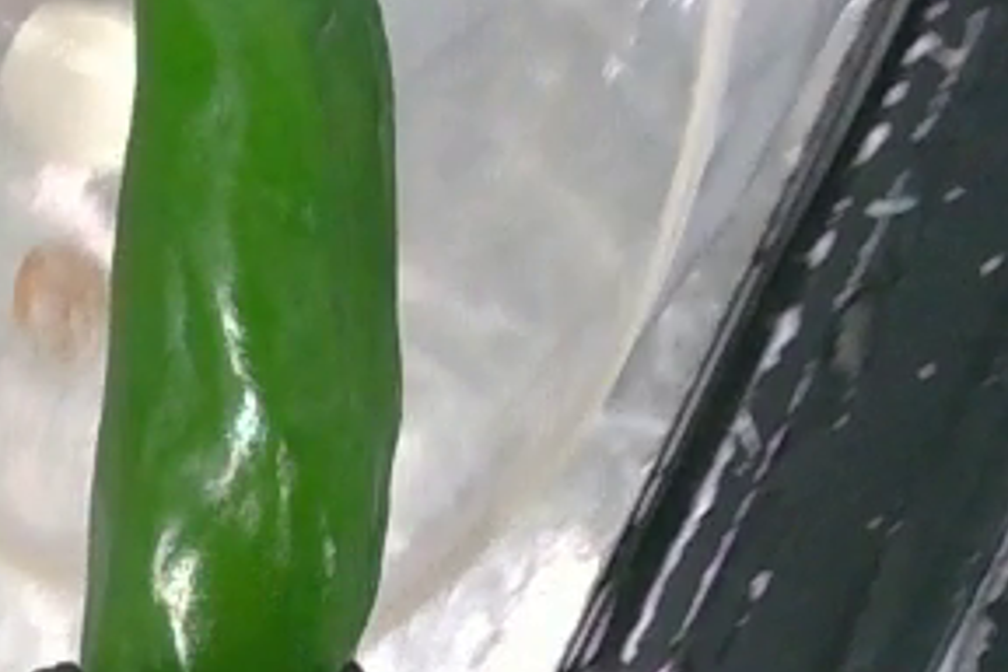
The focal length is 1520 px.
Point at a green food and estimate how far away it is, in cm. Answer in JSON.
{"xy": [246, 411], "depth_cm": 12.5}
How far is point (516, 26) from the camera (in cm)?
29.1
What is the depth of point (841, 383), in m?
0.303
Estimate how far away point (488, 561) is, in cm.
30.7
